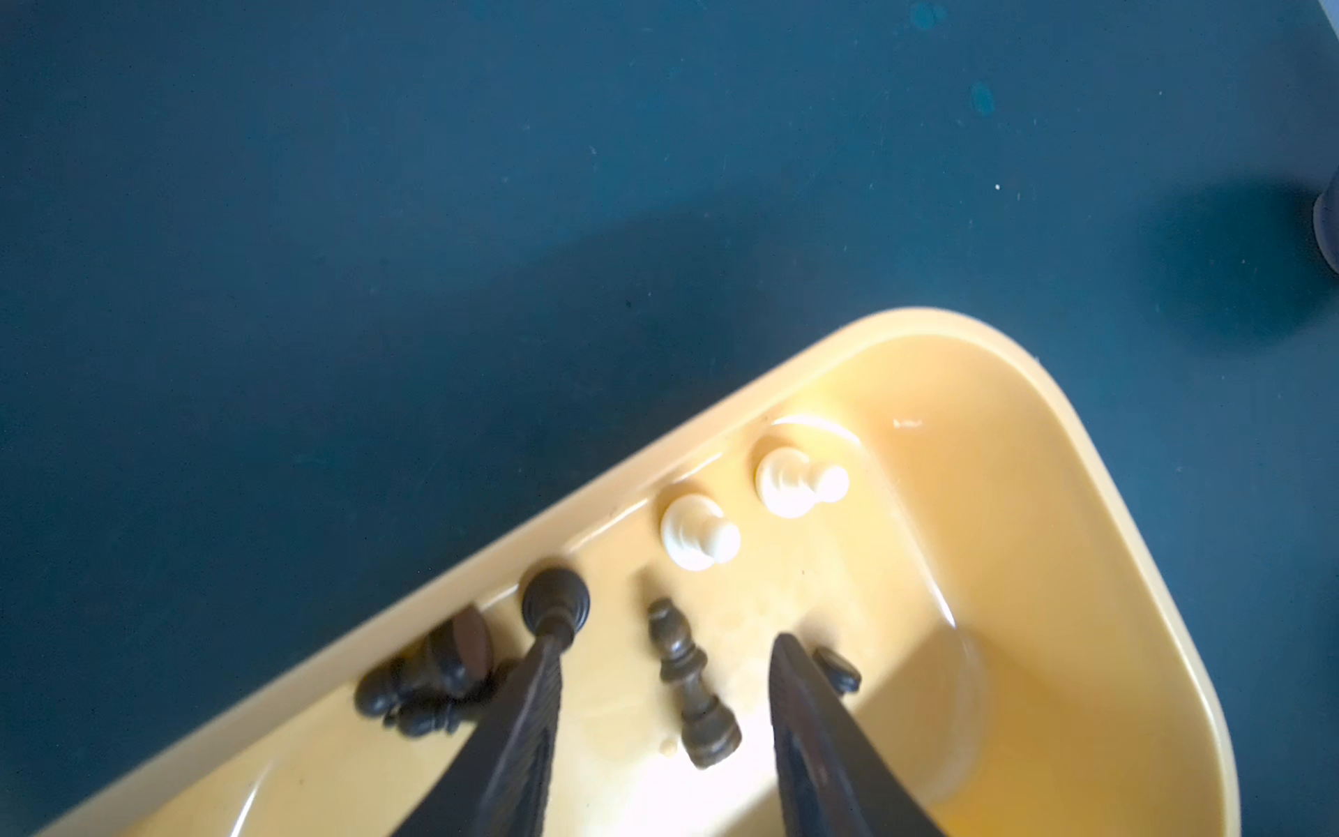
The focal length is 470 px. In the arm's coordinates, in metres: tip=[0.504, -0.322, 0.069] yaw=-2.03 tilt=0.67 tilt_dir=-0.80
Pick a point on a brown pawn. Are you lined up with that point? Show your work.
Brown pawn: at (713, 736)
Spot straight below the gripper: (623, 613)
Offset right in the picture ~ 0.024 m
Offset up in the picture ~ -0.031 m
Picture right, in the arm's axes = (cos(yaw), sin(yaw)) = (cos(-2.03), sin(-2.03)) = (-0.443, -0.896)
Picture up, in the arm's axes = (-sin(yaw), cos(yaw)) = (0.896, -0.443)
Move = offset right * picture right + offset up * picture up = 0.024 * (-0.443, -0.896) + (-0.031) * (0.896, -0.443) = (-0.038, -0.008) m
New position = tip + move = (0.504, -0.322) + (-0.038, -0.008) = (0.466, -0.330) m
Length of the move = sqrt((-0.038)**2 + (-0.008)**2) = 0.039 m
Lined up (within 0.02 m)? 0.039 >= 0.02, so no
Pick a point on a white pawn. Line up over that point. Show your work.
White pawn: at (797, 483)
Spot straight below the gripper: (623, 613)
Offset right in the picture ~ 0.053 m
Offset up in the picture ~ 0.036 m
Picture right, in the arm's axes = (cos(yaw), sin(yaw)) = (cos(-2.03), sin(-2.03)) = (-0.443, -0.896)
Picture up, in the arm's axes = (-sin(yaw), cos(yaw)) = (0.896, -0.443)
Move = offset right * picture right + offset up * picture up = 0.053 * (-0.443, -0.896) + 0.036 * (0.896, -0.443) = (0.009, -0.063) m
New position = tip + move = (0.504, -0.322) + (0.009, -0.063) = (0.513, -0.385) m
Length of the move = sqrt(0.009**2 + (-0.063)**2) = 0.064 m
Already lined up (within 0.02 m)? 0.064 >= 0.02, so no
